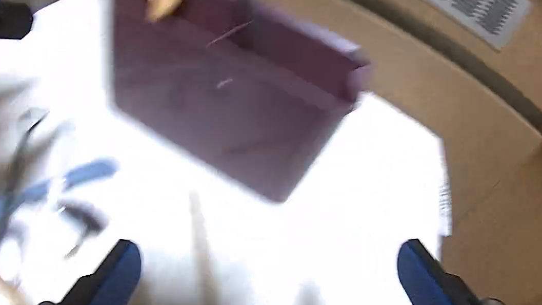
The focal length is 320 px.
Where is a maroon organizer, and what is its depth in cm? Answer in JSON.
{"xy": [249, 87], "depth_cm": 18.2}
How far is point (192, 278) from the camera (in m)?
0.184
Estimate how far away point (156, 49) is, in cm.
19.3
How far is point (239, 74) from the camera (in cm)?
17.9
